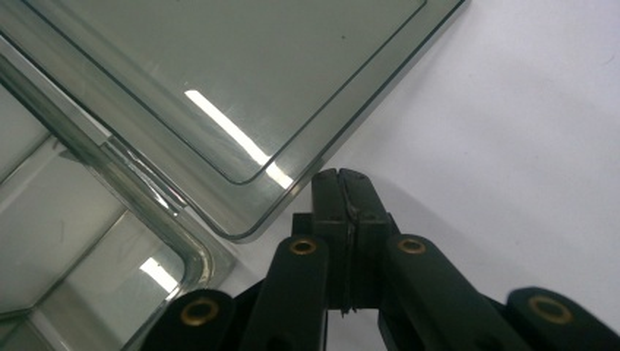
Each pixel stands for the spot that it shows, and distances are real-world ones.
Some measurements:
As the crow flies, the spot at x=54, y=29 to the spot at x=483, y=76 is 184 millimeters.
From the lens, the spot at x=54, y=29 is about 140 millimeters away.
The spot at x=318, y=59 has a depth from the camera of 131 millimeters.
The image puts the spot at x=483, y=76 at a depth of 124 millimeters.
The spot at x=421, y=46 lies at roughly 127 millimeters from the camera.
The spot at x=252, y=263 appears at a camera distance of 105 millimeters.
